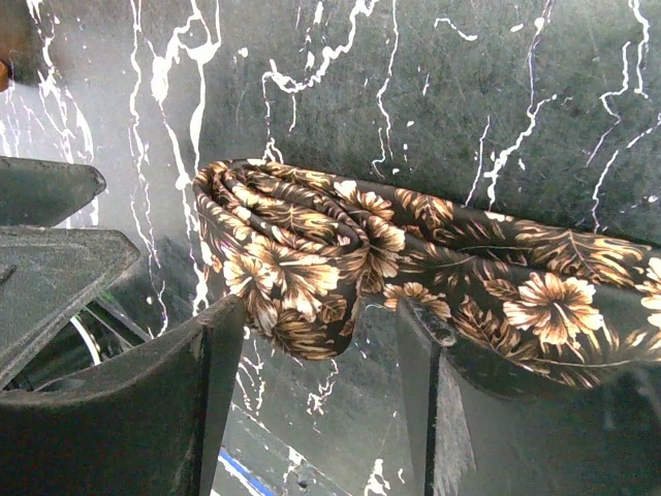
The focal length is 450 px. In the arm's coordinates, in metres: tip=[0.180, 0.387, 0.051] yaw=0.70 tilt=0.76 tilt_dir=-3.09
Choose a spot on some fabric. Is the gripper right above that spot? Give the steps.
Fabric: pixel (585, 304)
Spot straight below the gripper: (317, 305)
Error right in the image ≈ 0.075 m
Error up in the image ≈ 0.014 m
Image right, in the arm's axes = (cos(yaw), sin(yaw)) = (cos(0.70), sin(0.70)) = (0.765, 0.644)
Image up, in the arm's axes = (-sin(yaw), cos(yaw)) = (-0.644, 0.765)
Move = error right * image right + error up * image up = 0.075 * (0.765, 0.644) + 0.014 * (-0.644, 0.765) = (0.048, 0.059) m
Goal = tip + move = (0.180, 0.387) + (0.048, 0.059) = (0.228, 0.446) m
Length of the move = sqrt(0.048^2 + 0.059^2) = 0.076 m
Lined up (within 0.02 m)? 0.076 >= 0.02, so no
